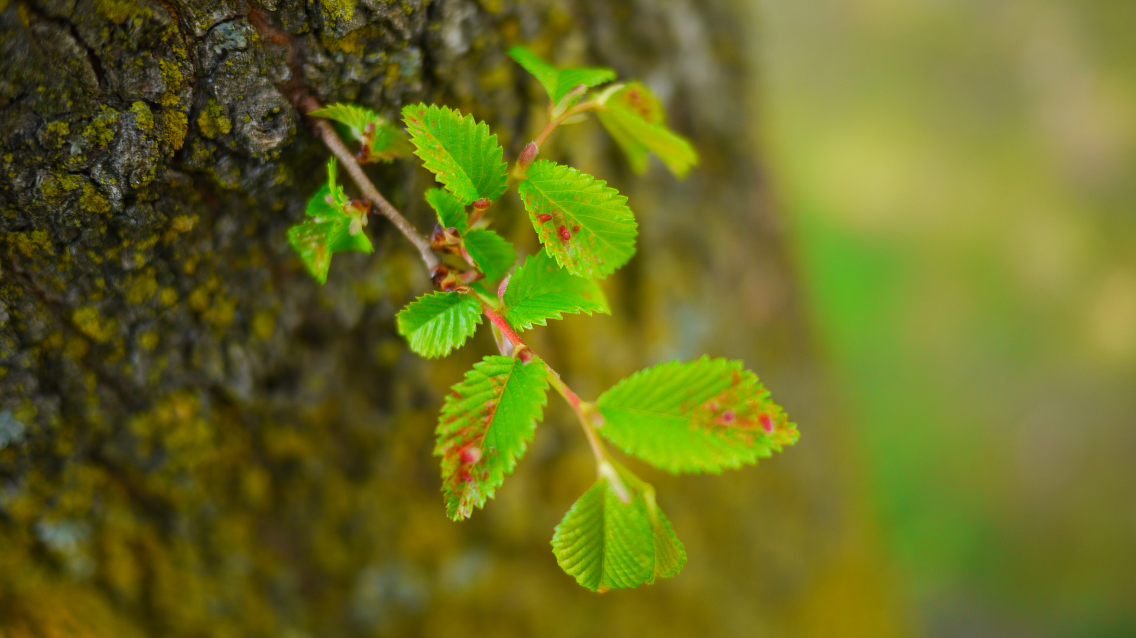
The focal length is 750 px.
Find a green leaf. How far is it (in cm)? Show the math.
Location: (695, 416)
Edges: (596, 404), (795, 427)
Size in the image = sqrt((795 - 596)^2 + (427 - 404)^2) = 200 px
True size ≈ 3.3 cm
Depth = focal length * true size / size in the image = 750 * 3.3 / 200 = 12.4 cm
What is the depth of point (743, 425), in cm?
12.0
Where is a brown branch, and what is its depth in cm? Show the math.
Location: (366, 184)
Edges: (300, 100), (437, 266)
Size in the image = sqrt((437 - 300)^2 + (266 - 100)^2) = 215 px
True size ≈ 4.1 cm
Depth = focal length * true size / size in the image = 750 * 4.1 / 215 = 14.3 cm
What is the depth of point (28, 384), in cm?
15.2
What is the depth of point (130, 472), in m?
0.181
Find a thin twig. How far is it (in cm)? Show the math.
Location: (433, 259)
Edges: (314, 99), (607, 456)
Size in the image = sqrt((607 - 314)^2 + (456 - 99)^2) = 462 px
True size ≈ 8.4 cm
Depth = focal length * true size / size in the image = 750 * 8.4 / 462 = 13.6 cm
